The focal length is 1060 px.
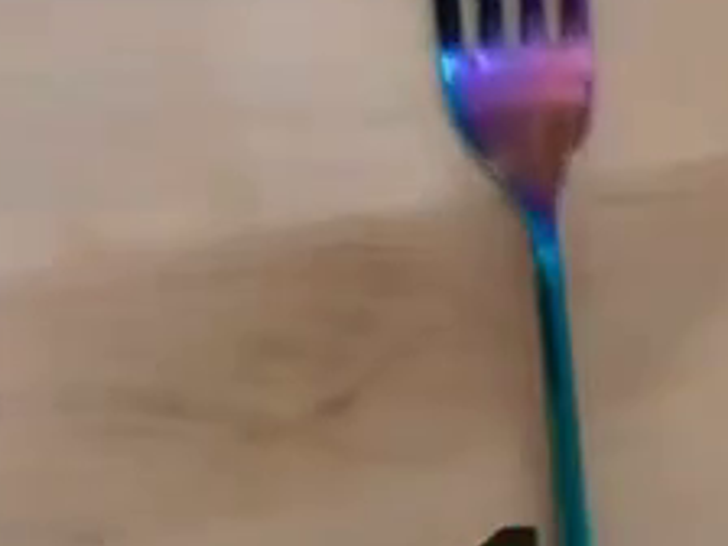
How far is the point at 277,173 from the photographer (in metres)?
0.169

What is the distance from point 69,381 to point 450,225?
6.2 cm

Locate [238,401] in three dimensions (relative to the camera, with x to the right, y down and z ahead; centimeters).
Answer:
(-1.9, 2.0, 17.0)

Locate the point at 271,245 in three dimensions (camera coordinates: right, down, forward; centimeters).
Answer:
(-1.3, -0.4, 16.9)

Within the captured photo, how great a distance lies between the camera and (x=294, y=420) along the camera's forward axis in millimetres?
171

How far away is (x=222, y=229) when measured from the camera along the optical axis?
0.555 feet

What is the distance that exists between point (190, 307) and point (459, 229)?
43 millimetres

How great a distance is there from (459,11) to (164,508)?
0.294ft

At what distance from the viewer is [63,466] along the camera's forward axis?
0.170m

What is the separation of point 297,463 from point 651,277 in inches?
2.56

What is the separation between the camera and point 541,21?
0.550 feet

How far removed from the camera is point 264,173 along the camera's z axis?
169 millimetres

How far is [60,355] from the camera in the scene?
0.169 meters

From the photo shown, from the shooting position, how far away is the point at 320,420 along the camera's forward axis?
0.171 m

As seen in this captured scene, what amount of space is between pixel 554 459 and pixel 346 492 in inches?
1.35

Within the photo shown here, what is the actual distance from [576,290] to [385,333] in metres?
0.032

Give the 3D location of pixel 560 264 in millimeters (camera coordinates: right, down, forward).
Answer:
(32, -1, 170)

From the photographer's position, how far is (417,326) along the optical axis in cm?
17.0
